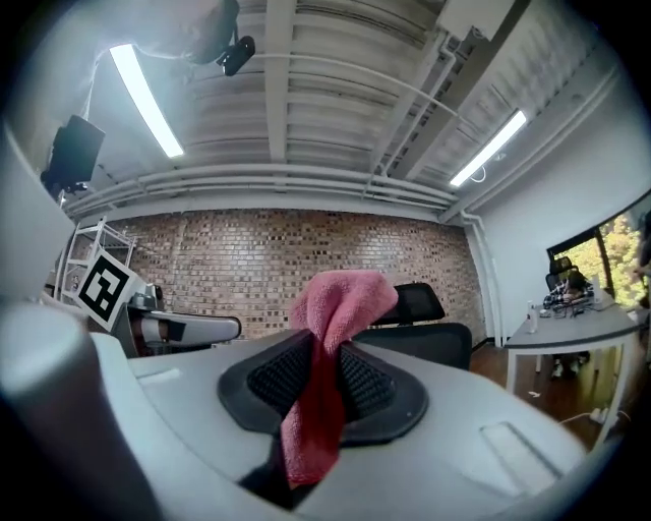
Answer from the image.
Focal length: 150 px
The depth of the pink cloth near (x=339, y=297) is 0.11 m.
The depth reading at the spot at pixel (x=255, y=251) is 1.63 m.
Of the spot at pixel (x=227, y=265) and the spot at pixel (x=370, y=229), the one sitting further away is the spot at pixel (x=370, y=229).
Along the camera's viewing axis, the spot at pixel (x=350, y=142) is 1.63 m out.
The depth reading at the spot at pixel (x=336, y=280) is 0.11 m.
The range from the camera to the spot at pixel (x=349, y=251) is 1.86 m.
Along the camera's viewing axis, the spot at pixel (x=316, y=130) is 1.45 m out.
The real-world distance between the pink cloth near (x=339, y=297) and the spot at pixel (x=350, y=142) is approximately 2.09 m.
